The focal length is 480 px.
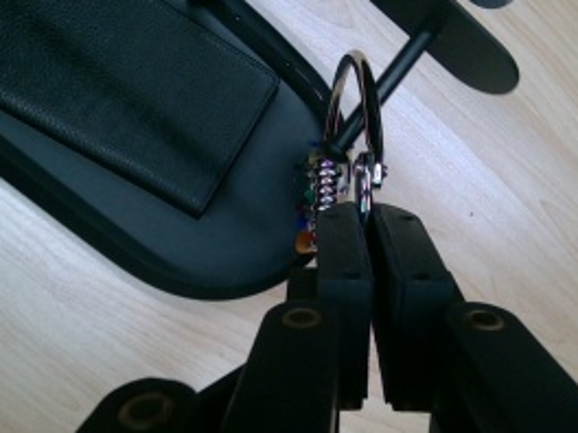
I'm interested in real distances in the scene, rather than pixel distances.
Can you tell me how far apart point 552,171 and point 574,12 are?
4.24 inches

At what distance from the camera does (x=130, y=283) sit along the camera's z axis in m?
0.297

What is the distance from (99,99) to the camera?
0.287 metres

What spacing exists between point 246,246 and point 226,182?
41 millimetres

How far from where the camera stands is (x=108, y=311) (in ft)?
0.975

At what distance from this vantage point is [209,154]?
0.959ft

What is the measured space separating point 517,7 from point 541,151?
0.096 m

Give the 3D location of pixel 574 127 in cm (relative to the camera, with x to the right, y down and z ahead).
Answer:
(19.6, -6.1, 31.3)

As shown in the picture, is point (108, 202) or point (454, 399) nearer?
point (454, 399)

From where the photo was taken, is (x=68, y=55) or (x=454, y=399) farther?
(x=68, y=55)

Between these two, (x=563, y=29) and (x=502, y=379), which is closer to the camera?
(x=502, y=379)

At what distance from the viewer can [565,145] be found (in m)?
0.313

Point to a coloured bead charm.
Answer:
[327,186]

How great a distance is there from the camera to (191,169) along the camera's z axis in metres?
0.290

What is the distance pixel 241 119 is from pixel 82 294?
0.143 m

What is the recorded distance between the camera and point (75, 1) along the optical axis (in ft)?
0.925

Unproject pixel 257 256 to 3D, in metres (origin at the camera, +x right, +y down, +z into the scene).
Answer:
(-0.019, 0.025, 0.299)

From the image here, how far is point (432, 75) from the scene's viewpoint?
0.302m
